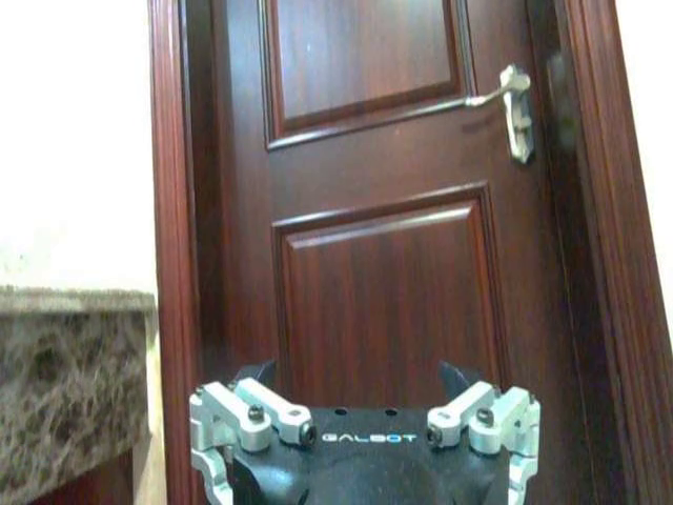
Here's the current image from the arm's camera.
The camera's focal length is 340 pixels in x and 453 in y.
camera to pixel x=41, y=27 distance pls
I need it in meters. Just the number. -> 0.809
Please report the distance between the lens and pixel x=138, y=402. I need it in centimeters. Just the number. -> 60.8
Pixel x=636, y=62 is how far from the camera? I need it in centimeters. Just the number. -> 55.4
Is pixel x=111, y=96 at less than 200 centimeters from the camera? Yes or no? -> Yes.
